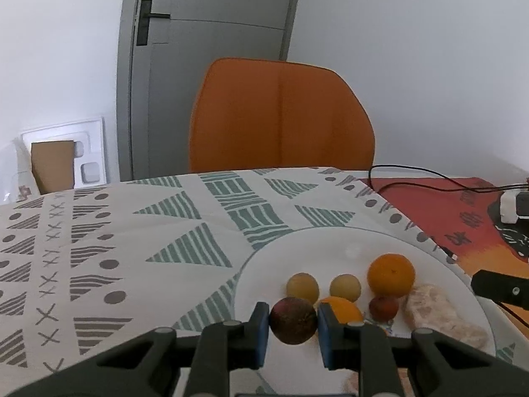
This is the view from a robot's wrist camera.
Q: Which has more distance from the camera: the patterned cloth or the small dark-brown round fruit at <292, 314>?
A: The patterned cloth.
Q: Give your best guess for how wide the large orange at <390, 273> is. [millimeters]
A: ~42 millimetres.
